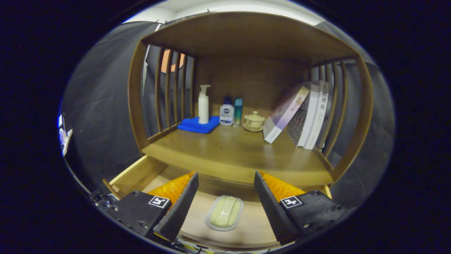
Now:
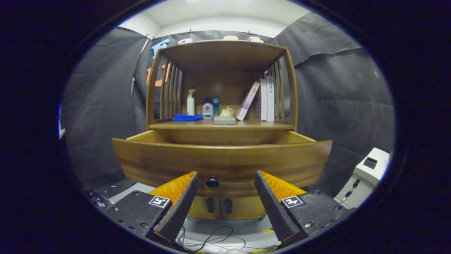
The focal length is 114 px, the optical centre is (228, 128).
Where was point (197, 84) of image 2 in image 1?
[214, 76]
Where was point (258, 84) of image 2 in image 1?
[307, 91]
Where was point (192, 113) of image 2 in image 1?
[205, 119]
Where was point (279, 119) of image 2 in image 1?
[321, 151]
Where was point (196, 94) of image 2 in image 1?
[213, 90]
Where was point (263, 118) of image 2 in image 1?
[300, 142]
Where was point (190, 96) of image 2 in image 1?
[203, 93]
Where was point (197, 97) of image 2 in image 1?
[214, 93]
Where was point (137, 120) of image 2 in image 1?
[150, 108]
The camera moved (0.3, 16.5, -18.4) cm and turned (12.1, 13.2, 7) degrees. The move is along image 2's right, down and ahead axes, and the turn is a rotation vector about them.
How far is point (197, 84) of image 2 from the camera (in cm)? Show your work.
Same point in image 1: (214, 76)
Lens distortion: too large to triangulate
Depth ≈ 66.0 cm
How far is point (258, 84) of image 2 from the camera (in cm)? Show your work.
Same point in image 1: (307, 91)
Lens distortion: too large to triangulate
Depth ≈ 51.8 cm
